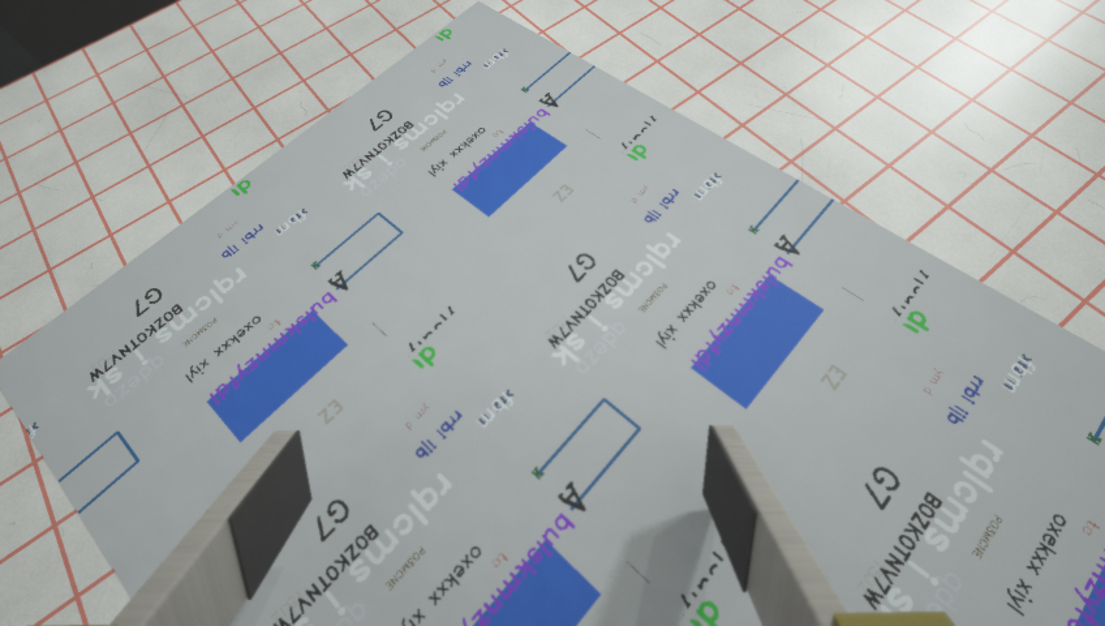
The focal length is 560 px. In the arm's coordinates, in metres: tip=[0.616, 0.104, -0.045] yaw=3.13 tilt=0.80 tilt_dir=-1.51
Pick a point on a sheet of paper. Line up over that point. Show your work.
Sheet of paper: at (568, 372)
Going straight down, the gripper lands at: (514, 473)
Offset right in the image ~ 0.015 m
Offset up in the image ~ 0.027 m
Image right, in the arm's axes = (cos(yaw), sin(yaw)) = (cos(3.13), sin(3.13)) = (-1.000, 0.012)
Image up, in the arm's axes = (-sin(yaw), cos(yaw)) = (-0.012, -1.000)
Move = offset right * image right + offset up * image up = 0.015 * (-1.000, 0.012) + 0.027 * (-0.012, -1.000) = (-0.015, -0.027) m
New position = tip + move = (0.616, 0.104) + (-0.015, -0.027) = (0.601, 0.077) m
Distance to move = sqrt((-0.015)**2 + (-0.027)**2) = 0.031 m
Lined up already (within 0.02 m)? 0.031 >= 0.02, so no
